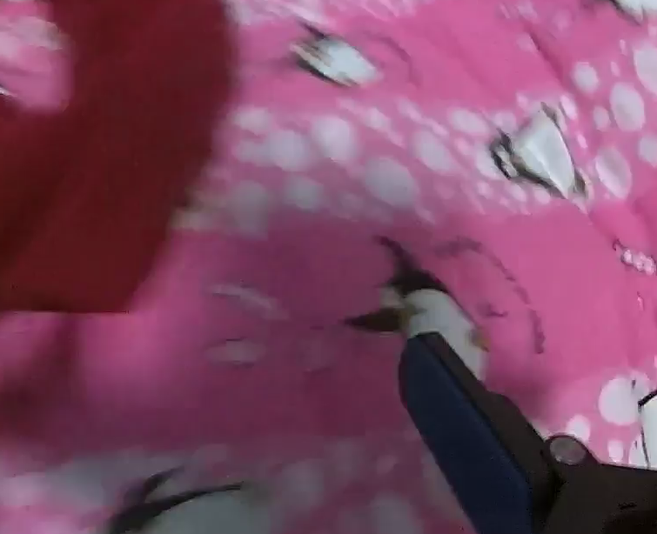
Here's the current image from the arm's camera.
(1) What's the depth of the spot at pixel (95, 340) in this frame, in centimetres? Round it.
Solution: Close to 14 cm.
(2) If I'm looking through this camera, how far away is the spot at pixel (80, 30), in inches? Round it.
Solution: The depth is 9 in.
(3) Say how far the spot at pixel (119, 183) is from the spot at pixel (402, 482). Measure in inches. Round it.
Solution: Straight line: 5 in.
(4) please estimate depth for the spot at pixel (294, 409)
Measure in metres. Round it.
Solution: 0.14 m or so.
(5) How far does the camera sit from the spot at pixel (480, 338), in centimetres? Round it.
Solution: Estimated at 15 cm.
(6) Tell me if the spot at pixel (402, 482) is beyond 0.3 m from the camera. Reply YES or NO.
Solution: NO
